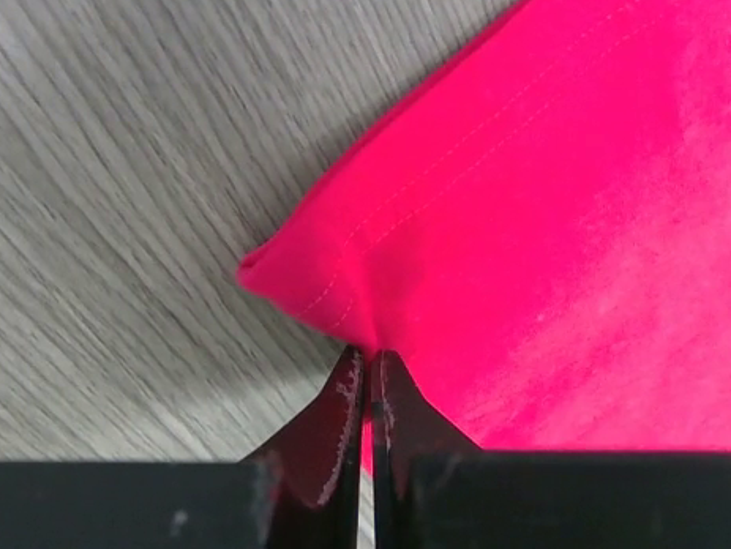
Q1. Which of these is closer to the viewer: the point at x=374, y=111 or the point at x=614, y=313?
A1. the point at x=374, y=111

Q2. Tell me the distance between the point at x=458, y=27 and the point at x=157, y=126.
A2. 65 mm

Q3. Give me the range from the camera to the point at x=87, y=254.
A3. 125 mm

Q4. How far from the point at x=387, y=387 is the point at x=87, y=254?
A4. 65 mm

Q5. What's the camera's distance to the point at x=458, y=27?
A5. 131 mm

